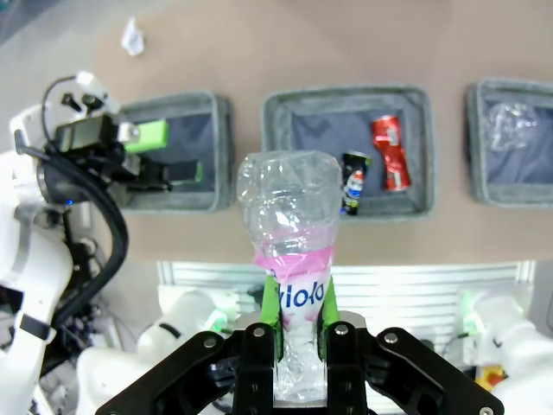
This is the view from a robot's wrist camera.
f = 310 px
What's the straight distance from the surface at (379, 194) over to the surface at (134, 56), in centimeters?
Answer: 62cm
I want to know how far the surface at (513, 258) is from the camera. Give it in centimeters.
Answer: 52cm
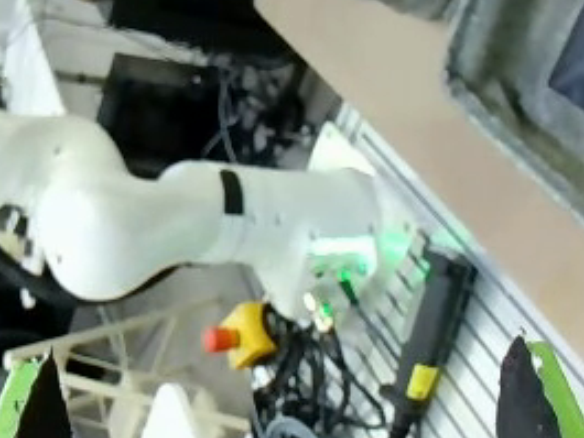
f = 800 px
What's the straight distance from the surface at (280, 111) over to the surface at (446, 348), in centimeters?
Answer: 193cm
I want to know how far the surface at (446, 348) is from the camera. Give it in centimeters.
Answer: 83cm
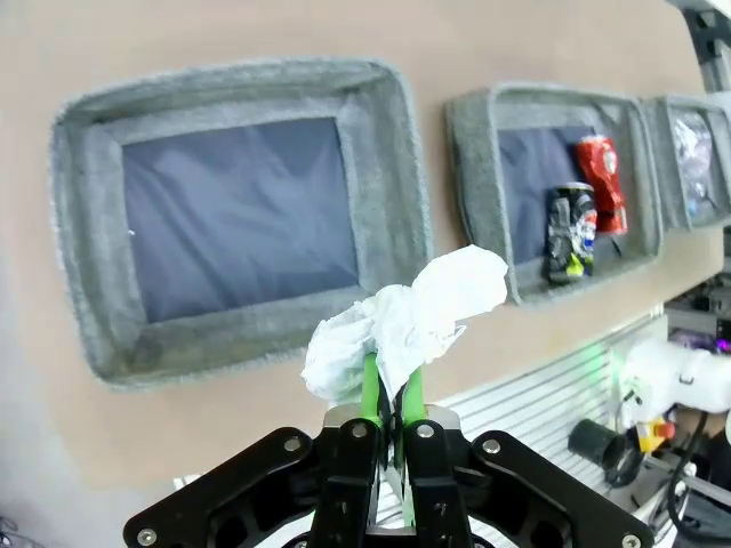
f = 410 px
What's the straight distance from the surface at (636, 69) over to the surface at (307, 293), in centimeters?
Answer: 64cm
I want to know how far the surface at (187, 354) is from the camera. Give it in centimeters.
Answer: 33cm
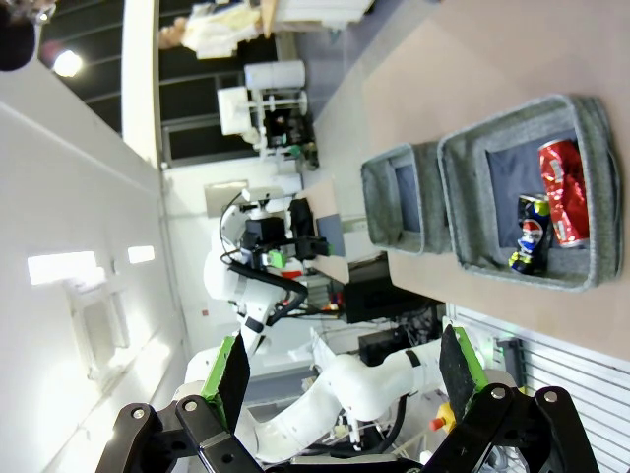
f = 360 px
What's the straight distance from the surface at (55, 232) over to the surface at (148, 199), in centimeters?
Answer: 301cm
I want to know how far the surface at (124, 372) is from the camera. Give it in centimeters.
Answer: 278cm
